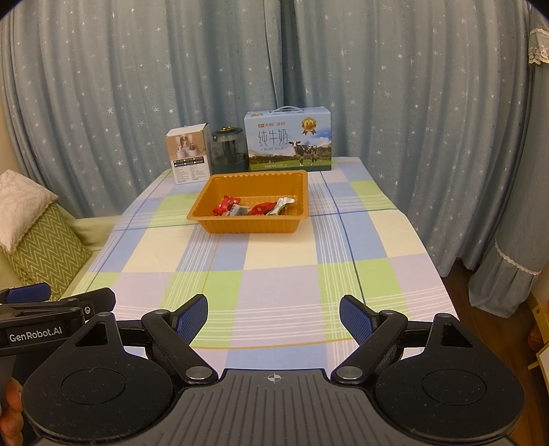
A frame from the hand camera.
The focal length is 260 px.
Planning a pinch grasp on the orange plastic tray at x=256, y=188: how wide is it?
My estimate is 0.274 metres.
